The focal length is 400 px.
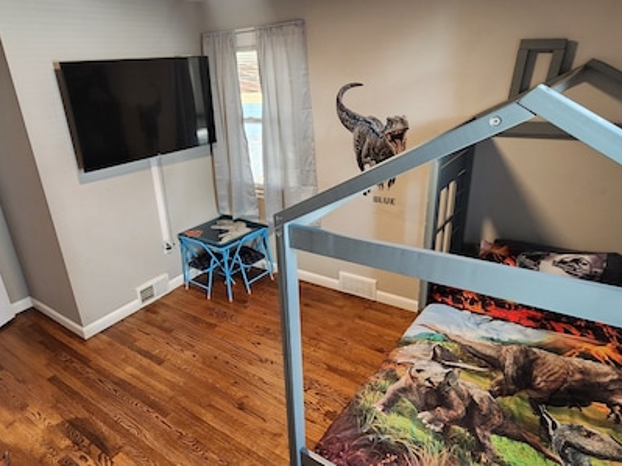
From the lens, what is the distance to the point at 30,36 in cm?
220

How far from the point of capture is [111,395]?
7.64ft

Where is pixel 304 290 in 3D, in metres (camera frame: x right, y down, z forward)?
(-0.07, 0.49, 3.47)

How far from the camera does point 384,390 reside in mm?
1682

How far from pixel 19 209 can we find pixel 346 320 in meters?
2.51

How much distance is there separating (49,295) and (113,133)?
1.38 meters

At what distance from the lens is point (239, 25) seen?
3044 millimetres

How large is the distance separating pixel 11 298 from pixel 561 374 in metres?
3.66

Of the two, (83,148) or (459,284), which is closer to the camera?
(459,284)

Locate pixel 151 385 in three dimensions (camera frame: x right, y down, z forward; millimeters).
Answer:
(-992, 944, 2410)

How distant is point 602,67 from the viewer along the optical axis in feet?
6.71

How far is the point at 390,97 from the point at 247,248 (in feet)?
5.75

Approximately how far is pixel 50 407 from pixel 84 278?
2.86ft

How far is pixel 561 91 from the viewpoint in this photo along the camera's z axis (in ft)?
6.29

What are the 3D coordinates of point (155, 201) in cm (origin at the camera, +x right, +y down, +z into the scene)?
(-128, -25, 317)

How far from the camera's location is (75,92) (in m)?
2.38

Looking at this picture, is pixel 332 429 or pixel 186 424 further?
pixel 186 424

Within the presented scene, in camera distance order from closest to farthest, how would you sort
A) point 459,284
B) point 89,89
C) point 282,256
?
point 459,284, point 282,256, point 89,89

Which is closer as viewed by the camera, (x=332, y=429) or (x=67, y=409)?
(x=332, y=429)

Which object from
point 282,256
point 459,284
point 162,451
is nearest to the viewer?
point 459,284

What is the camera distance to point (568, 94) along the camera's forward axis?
225 centimetres

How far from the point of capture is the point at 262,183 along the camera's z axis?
11.4ft

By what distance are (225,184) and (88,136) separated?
129 cm
